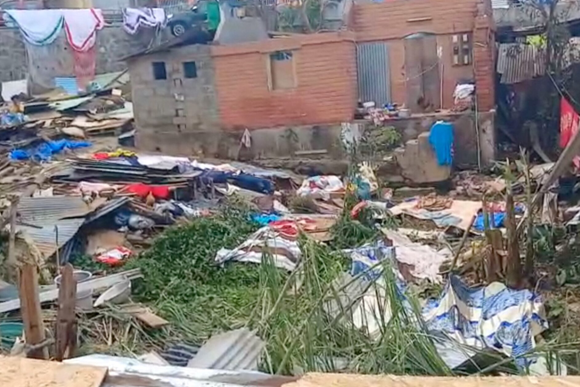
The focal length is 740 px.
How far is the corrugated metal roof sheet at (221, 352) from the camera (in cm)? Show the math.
Endpoints: (188, 361), (258, 363)
True size ≈ 33.6 cm
Size in pixels = √((258 - 188)² + (363 - 361)²) = 70 px
Depth = focal length × true size / size in pixels = 740 × 33.6 / 70 = 355.2 cm
